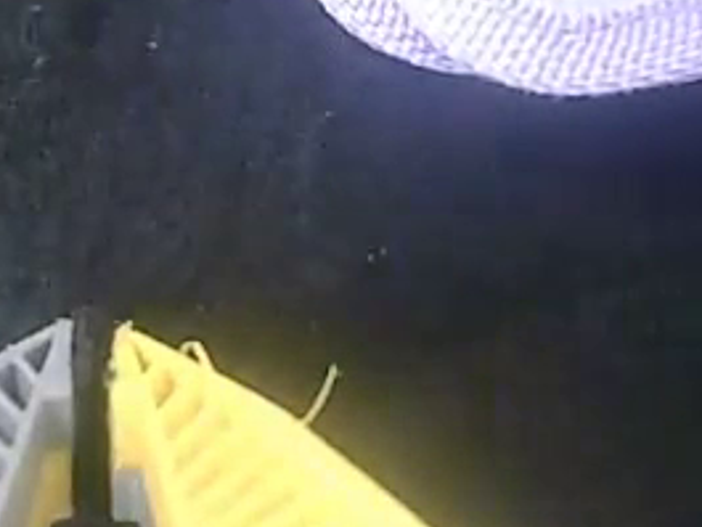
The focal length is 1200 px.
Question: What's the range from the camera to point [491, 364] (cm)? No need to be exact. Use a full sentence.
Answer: Relative to the camera, point [491, 364] sits at a depth of 14 cm.

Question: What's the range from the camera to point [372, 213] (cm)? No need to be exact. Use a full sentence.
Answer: Relative to the camera, point [372, 213] sits at a depth of 14 cm.

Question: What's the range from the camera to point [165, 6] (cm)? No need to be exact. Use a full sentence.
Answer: Relative to the camera, point [165, 6] sits at a depth of 14 cm.

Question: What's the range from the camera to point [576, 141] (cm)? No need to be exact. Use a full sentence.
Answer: Relative to the camera, point [576, 141] sits at a depth of 14 cm.

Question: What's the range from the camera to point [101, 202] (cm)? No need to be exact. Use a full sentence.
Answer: Relative to the camera, point [101, 202] sits at a depth of 13 cm.

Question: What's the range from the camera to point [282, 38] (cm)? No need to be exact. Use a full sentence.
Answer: Relative to the camera, point [282, 38] sits at a depth of 14 cm.

